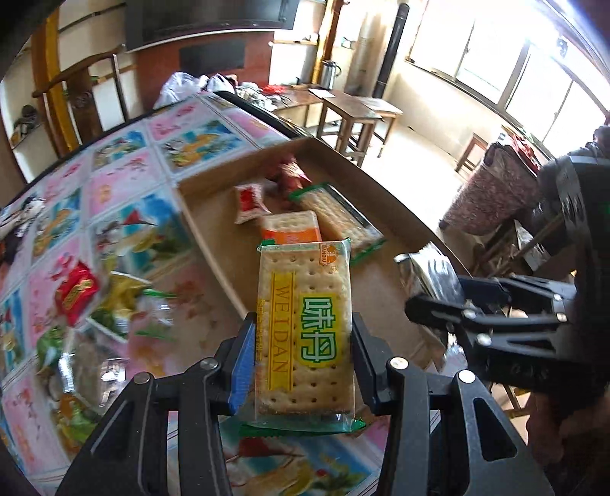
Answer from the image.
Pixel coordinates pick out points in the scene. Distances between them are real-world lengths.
- Straight-line distance, the point at (374, 144) to the point at (284, 426)?
- 206.2 cm.
- What's the range from the camera to the yellow-and-green cracker pack at pixel (305, 324)?
- 10.5 cm.
- The point at (218, 165) is less than 64 cm from camera, true?
- Yes.
- How far is the patterned tablecloth at pixel (126, 183) from the point at (353, 396)?
- 40.4 cm.
- Identify whichever of the point at (475, 153) and the cardboard tray at pixel (214, 237) lies farther from the camera.
- The point at (475, 153).
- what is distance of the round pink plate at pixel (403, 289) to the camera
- Not visible.
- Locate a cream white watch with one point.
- Cream white watch not found.
